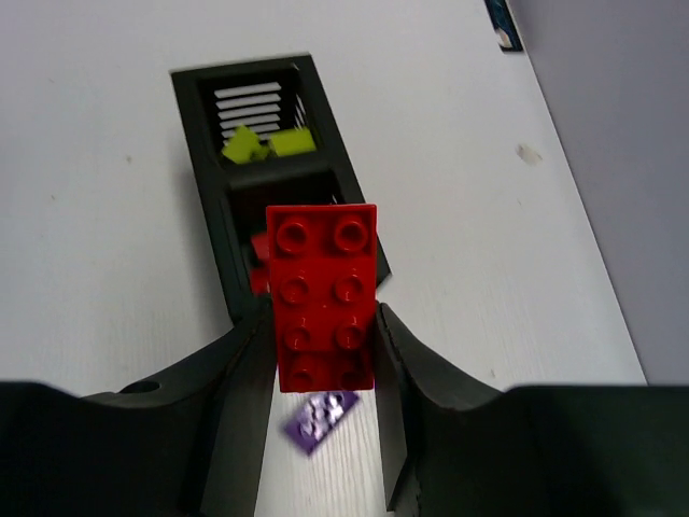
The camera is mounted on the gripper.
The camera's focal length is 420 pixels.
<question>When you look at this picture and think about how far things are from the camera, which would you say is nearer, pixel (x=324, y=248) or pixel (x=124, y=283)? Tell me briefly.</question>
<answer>Pixel (x=324, y=248) is closer to the camera.</answer>
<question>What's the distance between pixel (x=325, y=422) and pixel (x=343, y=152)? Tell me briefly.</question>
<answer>Best guess: 222 mm.</answer>
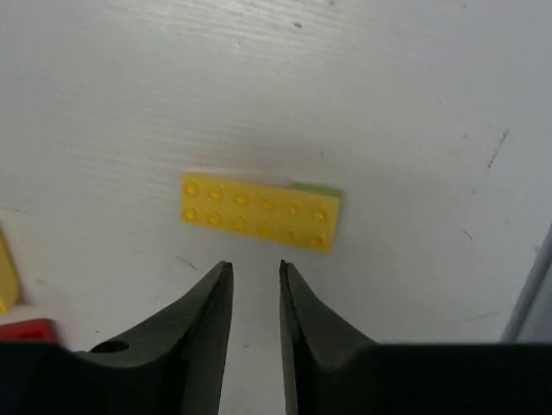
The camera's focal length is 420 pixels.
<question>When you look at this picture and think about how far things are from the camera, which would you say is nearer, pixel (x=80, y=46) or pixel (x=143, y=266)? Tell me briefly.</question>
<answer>Pixel (x=80, y=46) is closer to the camera.</answer>
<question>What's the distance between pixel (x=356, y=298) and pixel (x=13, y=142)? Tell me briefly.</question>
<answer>Best guess: 242 mm.</answer>
